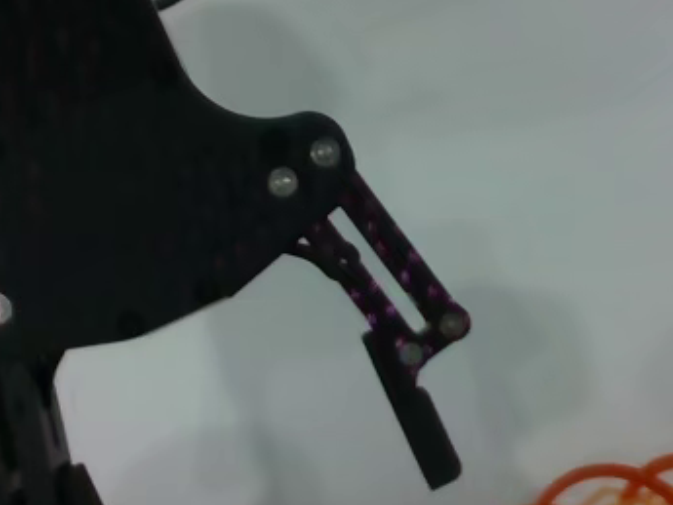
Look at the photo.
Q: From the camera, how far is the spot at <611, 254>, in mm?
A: 396 millimeters or so.
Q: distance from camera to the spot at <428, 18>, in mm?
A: Roughly 486 millimeters.
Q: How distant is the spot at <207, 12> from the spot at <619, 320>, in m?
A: Just about 0.227 meters.
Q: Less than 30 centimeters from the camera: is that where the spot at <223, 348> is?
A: No
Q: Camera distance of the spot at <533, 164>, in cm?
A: About 42.7 centimeters.
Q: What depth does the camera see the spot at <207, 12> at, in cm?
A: Maybe 50.2 centimeters.
